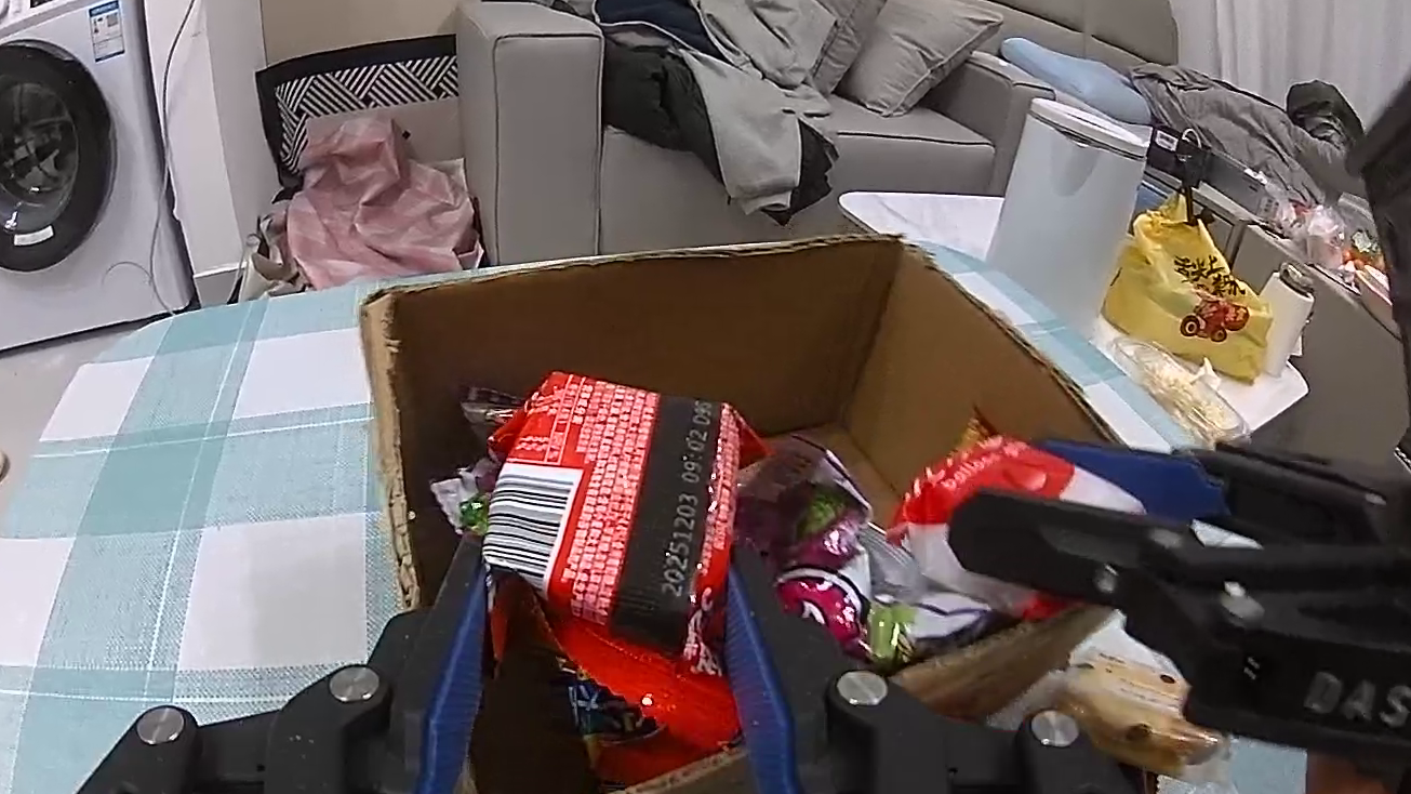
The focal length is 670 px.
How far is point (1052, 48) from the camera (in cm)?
214.9
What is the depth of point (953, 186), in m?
1.634
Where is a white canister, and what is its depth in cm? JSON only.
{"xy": [1060, 234], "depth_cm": 65.3}
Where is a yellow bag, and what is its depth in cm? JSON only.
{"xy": [1174, 292], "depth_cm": 67.5}
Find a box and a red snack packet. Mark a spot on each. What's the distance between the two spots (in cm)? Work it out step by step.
Box: at (843, 341), depth: about 32.1 cm
Red snack packet: at (610, 507), depth: about 10.8 cm
Offset in the image plane: about 12.6 cm
Depth offset = 32.1 - 10.8 = 21.3 cm
Distance = sqrt(offset in the image plane^2 + depth offset^2) = sqrt(12.6^2 + 21.3^2) = 24.7 cm
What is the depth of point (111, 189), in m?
1.241
